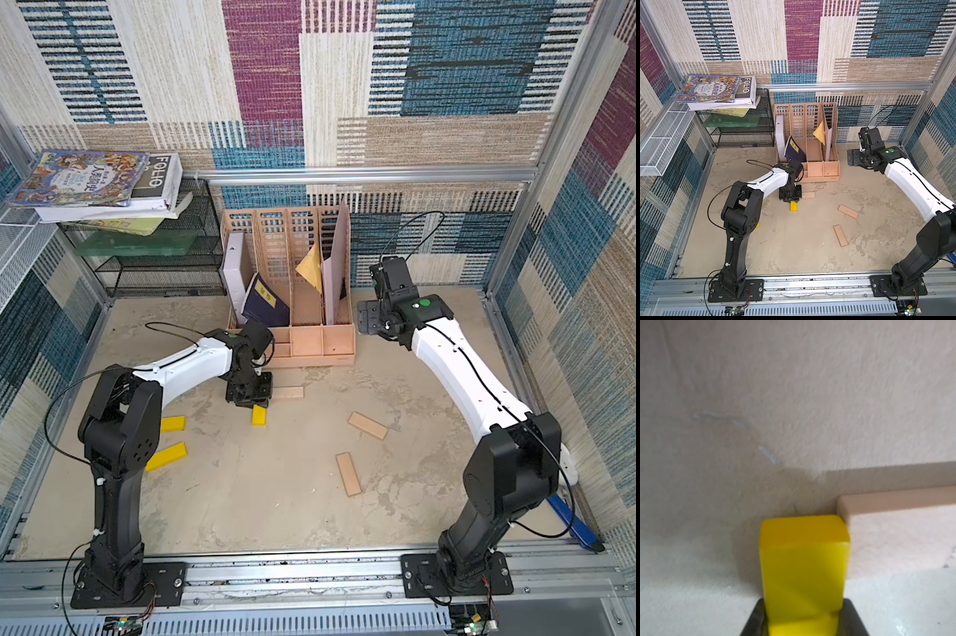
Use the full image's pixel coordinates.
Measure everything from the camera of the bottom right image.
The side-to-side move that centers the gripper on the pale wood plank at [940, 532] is 0.051 m to the right.
